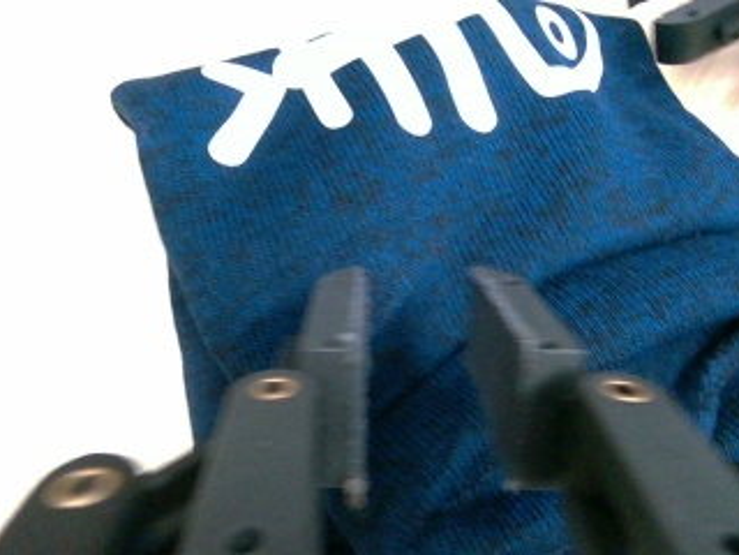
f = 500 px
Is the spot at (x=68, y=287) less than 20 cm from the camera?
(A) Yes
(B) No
(A) Yes
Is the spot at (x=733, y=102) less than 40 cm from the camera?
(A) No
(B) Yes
(B) Yes
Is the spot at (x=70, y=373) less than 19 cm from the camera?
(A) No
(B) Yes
(B) Yes
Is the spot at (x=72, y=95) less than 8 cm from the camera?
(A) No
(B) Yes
(A) No
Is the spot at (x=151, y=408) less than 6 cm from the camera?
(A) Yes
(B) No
(B) No
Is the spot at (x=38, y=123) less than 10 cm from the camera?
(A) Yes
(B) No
(B) No
